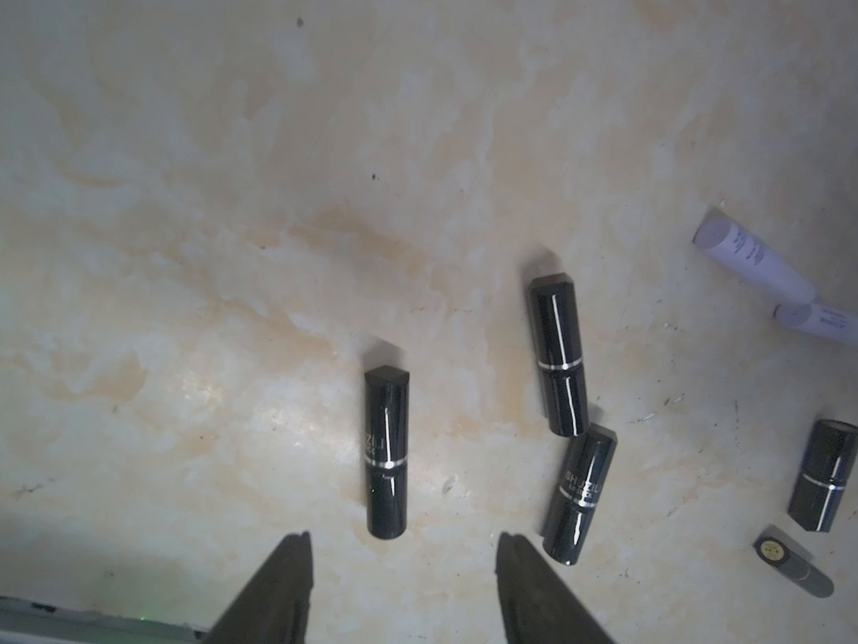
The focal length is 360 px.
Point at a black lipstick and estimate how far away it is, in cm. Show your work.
Location: (387, 379)
Edge pixels: (385, 539), (387, 365)
Size in pixels = sqrt((387 - 385)^2 + (539 - 365)^2) = 174 px
True size: about 7.8 cm
Distance = focal length * true size / size in pixels = 360 * 7.8 / 174 = 16.1 cm
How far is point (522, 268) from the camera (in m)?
0.170
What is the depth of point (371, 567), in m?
0.192
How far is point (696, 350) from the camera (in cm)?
20.8
